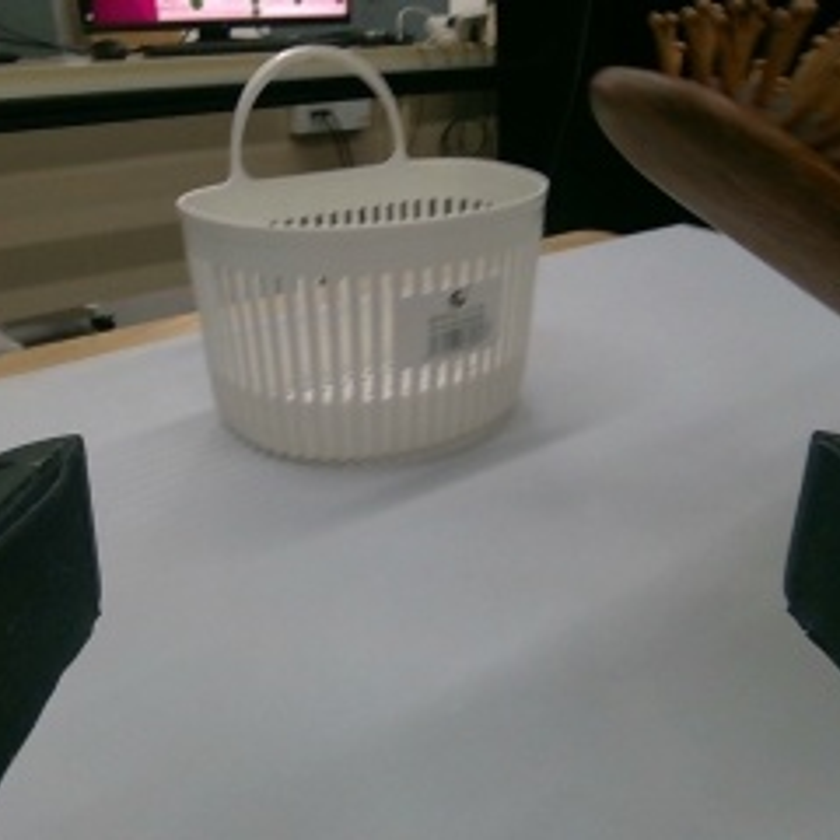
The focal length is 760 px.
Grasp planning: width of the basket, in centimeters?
14.4 centimetres
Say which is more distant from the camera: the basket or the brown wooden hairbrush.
The basket
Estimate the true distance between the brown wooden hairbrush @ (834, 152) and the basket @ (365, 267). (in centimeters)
15.6 centimetres
